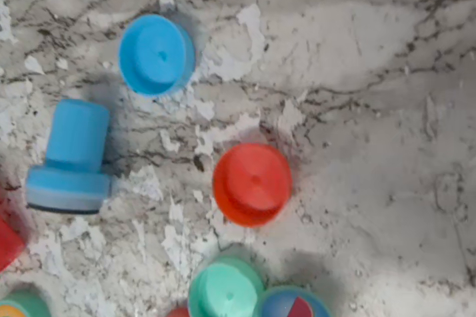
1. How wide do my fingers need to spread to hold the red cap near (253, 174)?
27 mm
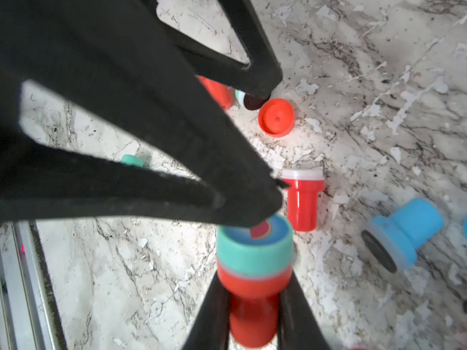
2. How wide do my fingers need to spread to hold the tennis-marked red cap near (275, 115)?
27 mm
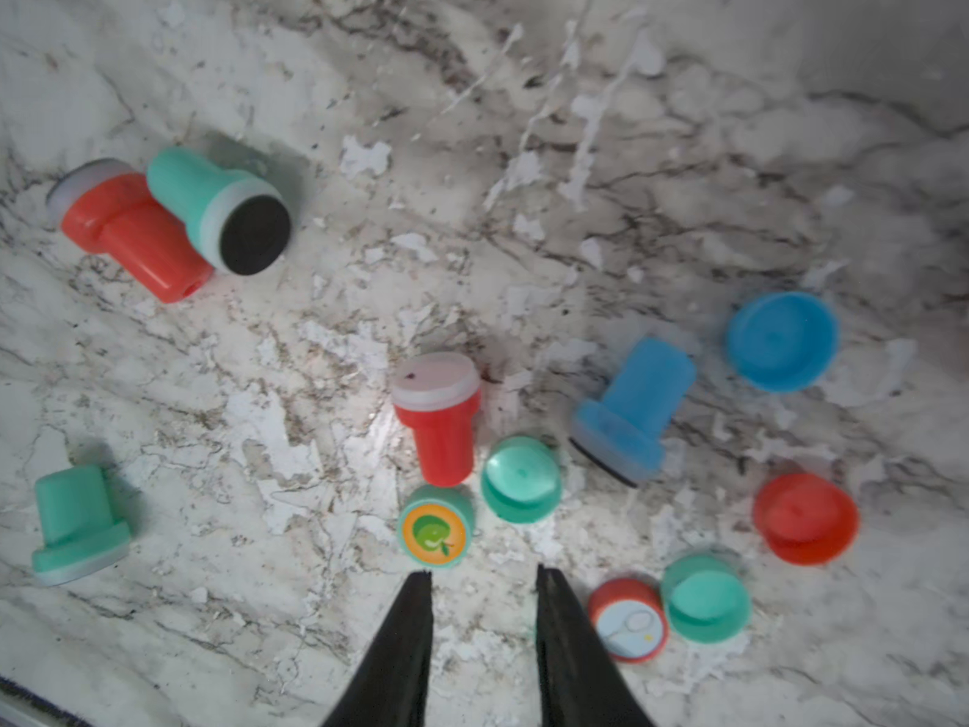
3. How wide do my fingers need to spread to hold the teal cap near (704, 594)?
26 mm
